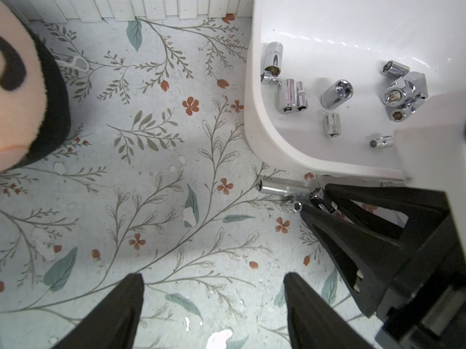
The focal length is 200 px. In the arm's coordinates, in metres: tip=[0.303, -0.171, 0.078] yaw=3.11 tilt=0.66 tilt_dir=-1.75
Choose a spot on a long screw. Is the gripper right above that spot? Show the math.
Long screw: pixel (282, 189)
Going straight down, the gripper lands at: (208, 252)
Error right in the image: about 0.067 m
Error up in the image: about 0.050 m
Image right, in the arm's axes = (cos(yaw), sin(yaw)) = (cos(3.11), sin(3.11)) = (-1.000, 0.032)
Image up, in the arm's axes = (-sin(yaw), cos(yaw)) = (-0.032, -1.000)
Move = error right * image right + error up * image up = 0.067 * (-1.000, 0.032) + 0.050 * (-0.032, -1.000) = (-0.069, -0.048) m
New position = tip + move = (0.303, -0.171) + (-0.069, -0.048) = (0.234, -0.219) m
Length of the move = sqrt((-0.069)^2 + (-0.048)^2) = 0.084 m
Lined up (within 0.02 m)? 0.084 >= 0.02, so no
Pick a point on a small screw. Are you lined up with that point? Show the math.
Small screw: pixel (294, 207)
Going straight down, the gripper lands at: (208, 252)
Error right in the image: about 0.078 m
Error up in the image: about 0.035 m
Image right, in the arm's axes = (cos(yaw), sin(yaw)) = (cos(3.11), sin(3.11)) = (-1.000, 0.032)
Image up, in the arm's axes = (-sin(yaw), cos(yaw)) = (-0.032, -1.000)
Move = error right * image right + error up * image up = 0.078 * (-1.000, 0.032) + 0.035 * (-0.032, -1.000) = (-0.079, -0.033) m
New position = tip + move = (0.303, -0.171) + (-0.079, -0.033) = (0.224, -0.204) m
Length of the move = sqrt((-0.079)^2 + (-0.033)^2) = 0.086 m
Lined up (within 0.02 m)? 0.086 >= 0.02, so no
